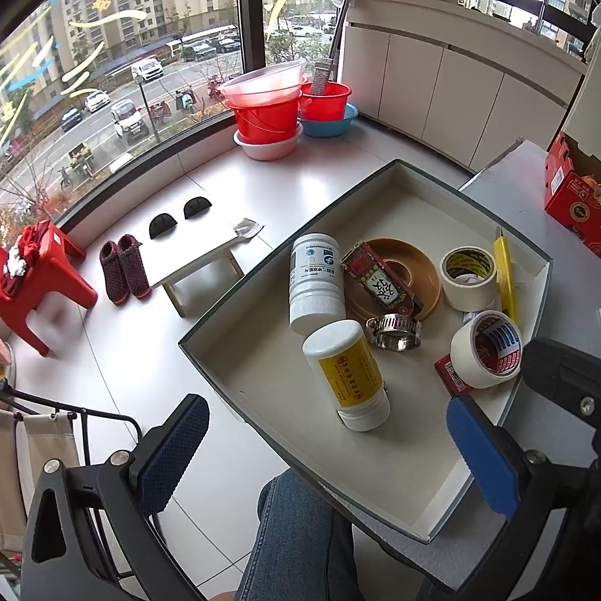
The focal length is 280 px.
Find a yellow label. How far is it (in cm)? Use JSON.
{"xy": [353, 376], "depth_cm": 14.6}
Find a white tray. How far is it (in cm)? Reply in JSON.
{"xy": [404, 470], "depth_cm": 17.2}
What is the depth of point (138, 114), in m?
0.852
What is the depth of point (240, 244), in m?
0.941
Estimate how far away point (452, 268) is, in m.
0.223
